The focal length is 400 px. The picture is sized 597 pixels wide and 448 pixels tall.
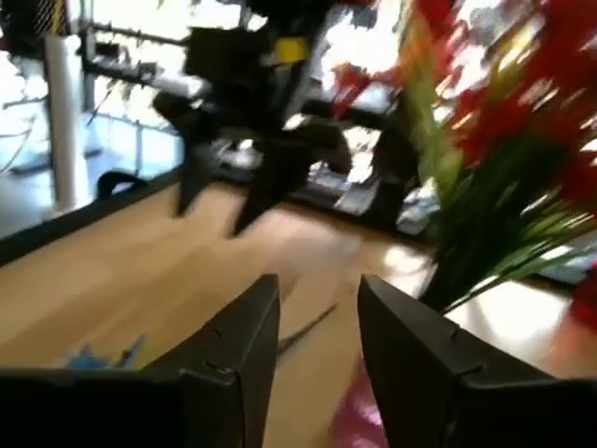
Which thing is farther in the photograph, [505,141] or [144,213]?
[144,213]

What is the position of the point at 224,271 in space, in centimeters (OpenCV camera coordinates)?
(-9.1, 5.8, 48.5)

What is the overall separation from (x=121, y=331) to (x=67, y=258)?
0.144 meters

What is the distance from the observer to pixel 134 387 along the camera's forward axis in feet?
0.111

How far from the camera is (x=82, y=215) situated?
0.525m

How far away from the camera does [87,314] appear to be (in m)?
0.375

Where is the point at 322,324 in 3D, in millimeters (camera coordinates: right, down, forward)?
(25, 108, 434)

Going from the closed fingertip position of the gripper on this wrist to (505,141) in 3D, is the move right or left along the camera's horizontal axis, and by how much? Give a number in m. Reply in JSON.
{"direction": "right", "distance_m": 0.098}

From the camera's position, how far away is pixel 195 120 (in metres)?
0.307

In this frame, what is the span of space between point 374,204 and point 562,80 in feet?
1.689

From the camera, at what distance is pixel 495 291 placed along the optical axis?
569 mm

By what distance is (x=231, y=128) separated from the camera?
12.22 inches

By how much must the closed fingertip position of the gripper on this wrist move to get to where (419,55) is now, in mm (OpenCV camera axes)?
(59, -108, 105)

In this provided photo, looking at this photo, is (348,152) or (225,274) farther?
(225,274)

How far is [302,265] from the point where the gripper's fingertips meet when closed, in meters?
0.424

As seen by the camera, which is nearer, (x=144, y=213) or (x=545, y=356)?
(x=545, y=356)

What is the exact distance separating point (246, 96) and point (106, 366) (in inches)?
9.78

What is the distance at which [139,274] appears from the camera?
446mm

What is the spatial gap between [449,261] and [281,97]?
0.515ft

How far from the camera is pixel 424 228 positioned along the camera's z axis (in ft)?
2.219

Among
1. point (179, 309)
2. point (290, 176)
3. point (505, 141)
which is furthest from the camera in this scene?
point (179, 309)

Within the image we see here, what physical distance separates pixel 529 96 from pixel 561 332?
430 mm

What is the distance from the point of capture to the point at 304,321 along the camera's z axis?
17.01 inches

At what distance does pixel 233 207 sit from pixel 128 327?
1.050 ft

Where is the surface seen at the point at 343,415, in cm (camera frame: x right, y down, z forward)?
(3.5, 15.1, 31.9)

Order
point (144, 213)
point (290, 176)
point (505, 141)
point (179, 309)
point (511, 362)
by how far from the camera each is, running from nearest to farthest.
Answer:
1. point (511, 362)
2. point (505, 141)
3. point (290, 176)
4. point (179, 309)
5. point (144, 213)

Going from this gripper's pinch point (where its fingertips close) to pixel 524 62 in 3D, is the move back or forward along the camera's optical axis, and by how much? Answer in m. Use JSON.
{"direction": "forward", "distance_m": 0.077}
